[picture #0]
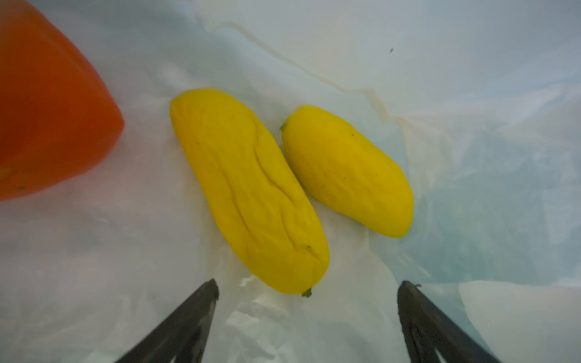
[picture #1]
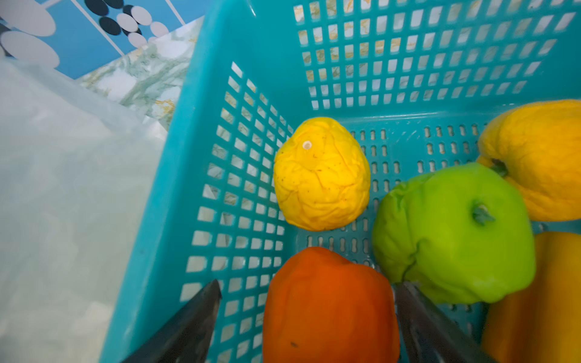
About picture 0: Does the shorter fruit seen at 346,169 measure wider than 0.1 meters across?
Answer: No
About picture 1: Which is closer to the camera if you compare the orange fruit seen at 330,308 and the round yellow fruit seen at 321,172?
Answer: The orange fruit
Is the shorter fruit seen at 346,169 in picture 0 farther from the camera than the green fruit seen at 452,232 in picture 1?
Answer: Yes
